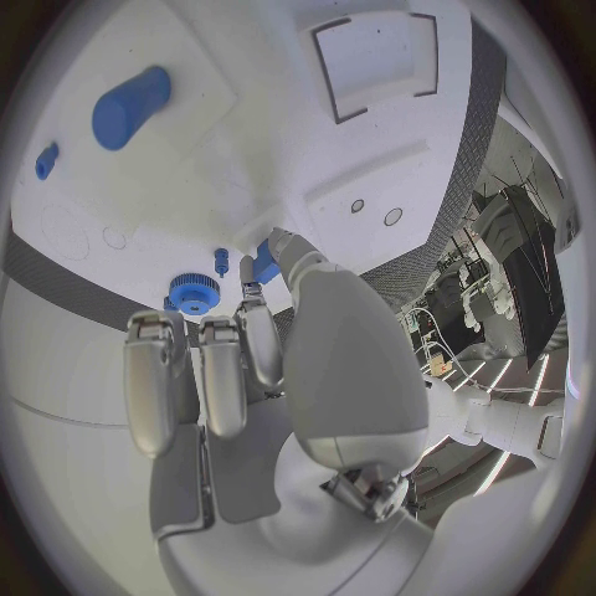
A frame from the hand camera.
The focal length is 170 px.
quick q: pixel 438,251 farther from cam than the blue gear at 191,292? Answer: yep
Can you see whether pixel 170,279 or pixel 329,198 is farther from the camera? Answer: pixel 170,279
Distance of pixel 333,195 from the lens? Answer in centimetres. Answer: 12.2
